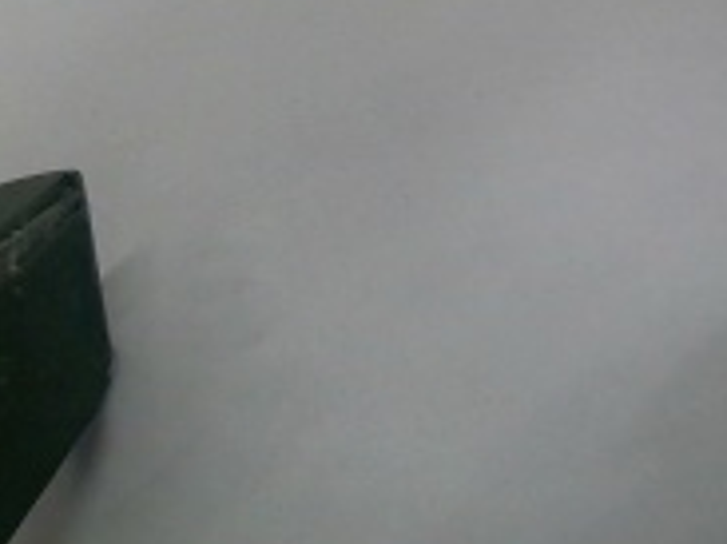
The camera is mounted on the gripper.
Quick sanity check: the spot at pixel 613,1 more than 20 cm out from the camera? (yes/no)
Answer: No.
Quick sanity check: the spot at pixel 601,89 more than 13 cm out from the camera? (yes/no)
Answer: No.
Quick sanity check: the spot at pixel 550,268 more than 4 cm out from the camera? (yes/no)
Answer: Yes.
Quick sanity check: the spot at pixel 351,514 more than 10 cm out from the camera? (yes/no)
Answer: No.
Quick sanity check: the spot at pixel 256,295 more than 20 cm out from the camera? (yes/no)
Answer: No.
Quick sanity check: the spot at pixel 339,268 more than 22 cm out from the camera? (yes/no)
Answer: No.
